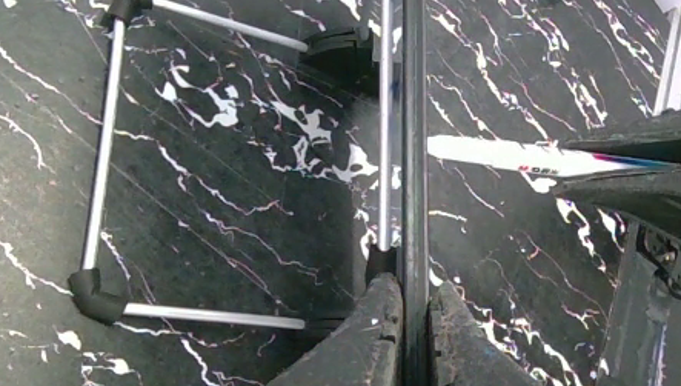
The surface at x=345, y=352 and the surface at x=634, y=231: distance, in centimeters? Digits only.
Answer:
52.0
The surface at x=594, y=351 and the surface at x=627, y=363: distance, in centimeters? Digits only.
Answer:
4.5
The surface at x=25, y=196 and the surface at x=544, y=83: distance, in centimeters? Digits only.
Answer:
40.0
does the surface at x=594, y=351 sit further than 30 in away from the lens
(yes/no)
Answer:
no
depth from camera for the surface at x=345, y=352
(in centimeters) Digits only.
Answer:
9.5
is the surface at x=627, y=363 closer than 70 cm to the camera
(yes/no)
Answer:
yes
